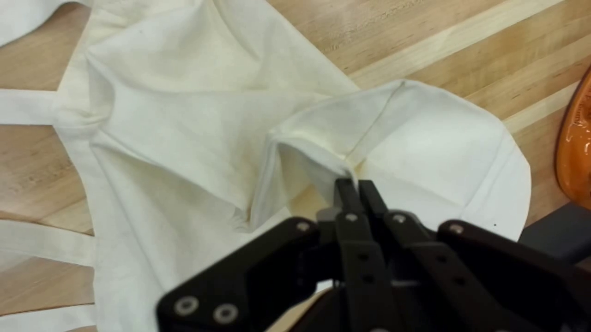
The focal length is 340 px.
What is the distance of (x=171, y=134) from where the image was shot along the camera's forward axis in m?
0.242

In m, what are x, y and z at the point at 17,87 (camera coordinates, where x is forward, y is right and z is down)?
(0.227, -0.186, -0.053)

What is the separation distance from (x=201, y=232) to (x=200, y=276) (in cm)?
20.9

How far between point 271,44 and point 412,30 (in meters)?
0.138

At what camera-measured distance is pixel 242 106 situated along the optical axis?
0.251m

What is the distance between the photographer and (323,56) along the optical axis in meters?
0.273

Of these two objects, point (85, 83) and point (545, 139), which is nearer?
point (85, 83)

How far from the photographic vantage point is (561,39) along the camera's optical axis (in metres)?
0.376

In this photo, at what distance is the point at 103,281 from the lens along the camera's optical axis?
0.981ft

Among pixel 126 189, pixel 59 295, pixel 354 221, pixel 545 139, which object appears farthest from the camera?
pixel 545 139

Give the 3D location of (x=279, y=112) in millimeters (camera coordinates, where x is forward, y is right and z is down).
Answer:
(257, -12, -41)

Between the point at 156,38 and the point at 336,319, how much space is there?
0.735ft

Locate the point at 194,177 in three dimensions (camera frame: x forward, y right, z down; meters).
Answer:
(0.242, -0.072, 0.008)

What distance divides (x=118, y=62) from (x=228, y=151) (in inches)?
3.75

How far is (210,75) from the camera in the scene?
0.835 ft

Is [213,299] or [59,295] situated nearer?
[213,299]

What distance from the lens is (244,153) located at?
0.251 m

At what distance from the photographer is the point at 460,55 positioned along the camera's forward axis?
0.337 m

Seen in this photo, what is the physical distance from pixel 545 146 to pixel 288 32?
388 millimetres

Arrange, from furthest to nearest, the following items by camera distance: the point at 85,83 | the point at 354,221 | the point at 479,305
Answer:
the point at 85,83 > the point at 354,221 > the point at 479,305

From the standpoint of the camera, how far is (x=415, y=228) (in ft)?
0.393

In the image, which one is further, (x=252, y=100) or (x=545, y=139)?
(x=545, y=139)

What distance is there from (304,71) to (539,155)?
364mm
